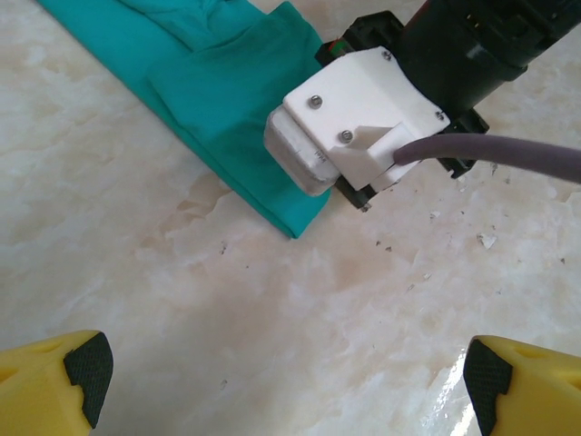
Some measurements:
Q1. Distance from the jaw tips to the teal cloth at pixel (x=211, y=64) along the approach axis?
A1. approx. 27.7 centimeters

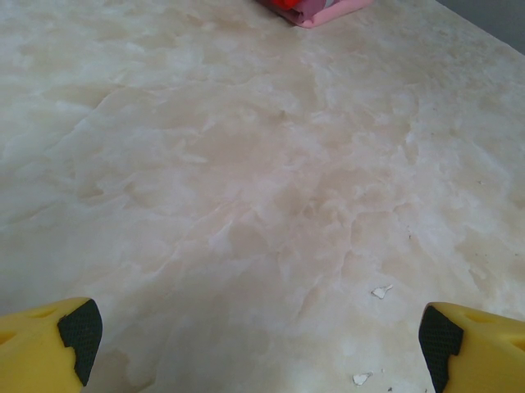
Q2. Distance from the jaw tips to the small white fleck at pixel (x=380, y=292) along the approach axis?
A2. approx. 8.3 centimeters

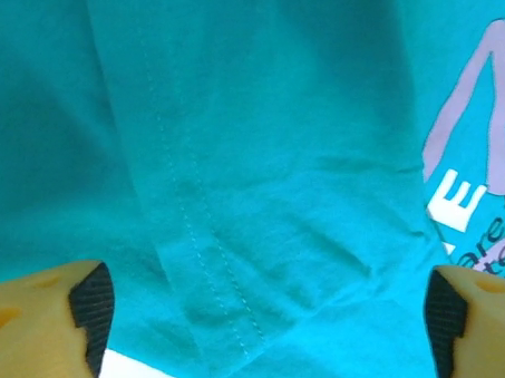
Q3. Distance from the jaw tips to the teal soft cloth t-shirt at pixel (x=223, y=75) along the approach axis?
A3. approx. 4.5 centimeters

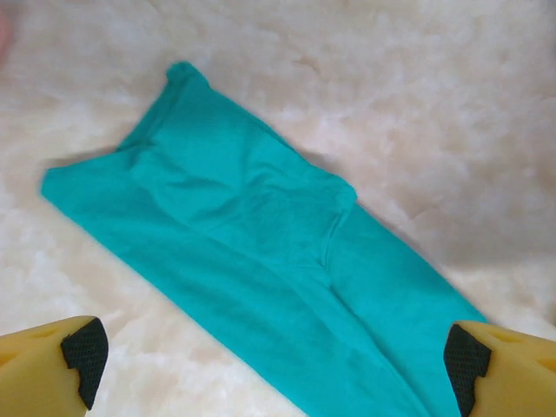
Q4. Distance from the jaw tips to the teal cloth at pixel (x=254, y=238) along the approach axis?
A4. approx. 16.7 centimeters

